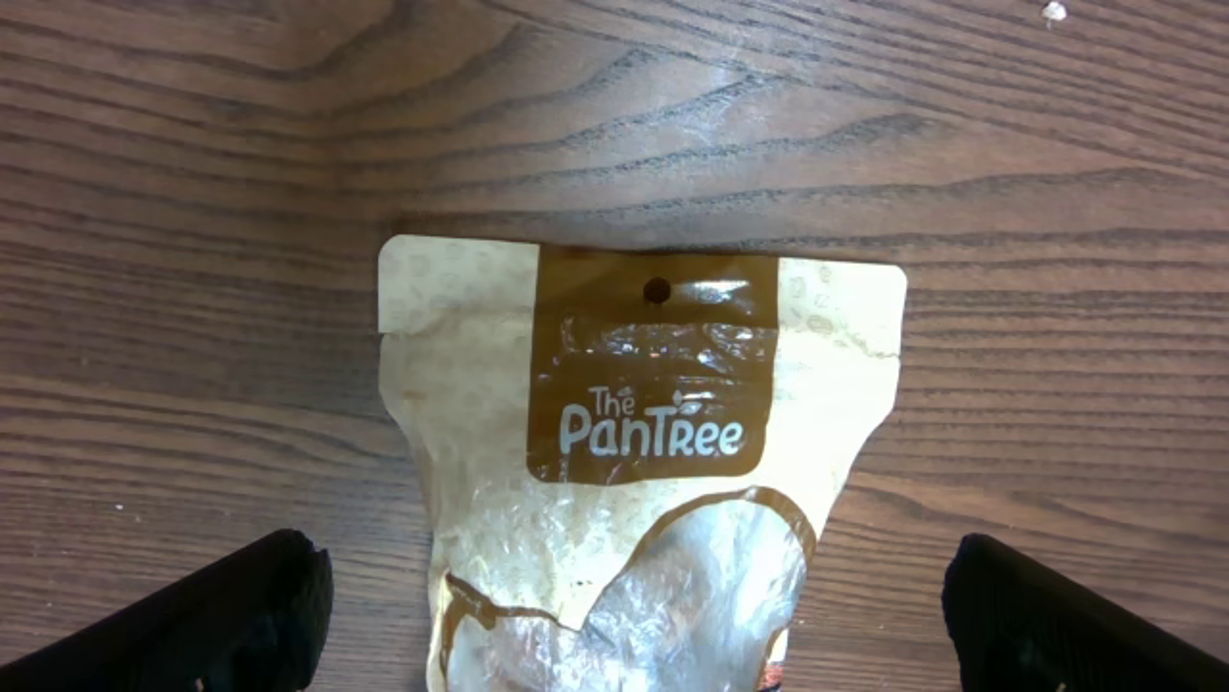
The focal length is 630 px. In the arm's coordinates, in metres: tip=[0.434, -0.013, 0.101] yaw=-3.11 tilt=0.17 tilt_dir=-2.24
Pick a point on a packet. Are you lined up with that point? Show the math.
Packet: at (638, 396)
Going straight down, the gripper lands at: (582, 376)
Offset right in the image ≈ 0.016 m
Offset up in the image ≈ -0.006 m
Image right, in the arm's axes = (cos(yaw), sin(yaw)) = (cos(-3.11), sin(-3.11)) = (-1.000, -0.032)
Image up, in the arm's axes = (-sin(yaw), cos(yaw)) = (0.032, -1.000)
Move = offset right × image right + offset up × image up = 0.016 × (-1.000, -0.032) + (-0.006) × (0.032, -1.000) = (-0.016, 0.005) m
Target = tip + move = (0.434, -0.013) + (-0.016, 0.005) = (0.418, -0.008) m
Length of the move = √((-0.016)² + 0.005²) = 0.017 m
Lined up (within 0.02 m)? 0.017 < 0.02, so yes
